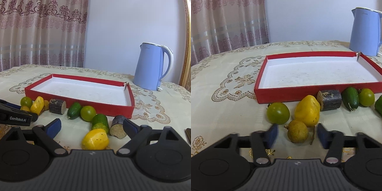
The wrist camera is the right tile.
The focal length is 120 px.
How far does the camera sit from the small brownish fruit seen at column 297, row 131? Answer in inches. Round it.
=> Close to 6 in.
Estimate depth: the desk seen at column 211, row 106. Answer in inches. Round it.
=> Roughly 9 in from the viewpoint.
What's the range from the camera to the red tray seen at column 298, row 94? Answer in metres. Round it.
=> It's 0.21 m away.
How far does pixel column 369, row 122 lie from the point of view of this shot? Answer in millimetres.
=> I'd say 161 mm.
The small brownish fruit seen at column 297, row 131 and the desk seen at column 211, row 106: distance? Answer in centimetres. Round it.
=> I get 21 cm.
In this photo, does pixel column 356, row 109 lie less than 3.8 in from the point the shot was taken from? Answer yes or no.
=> no
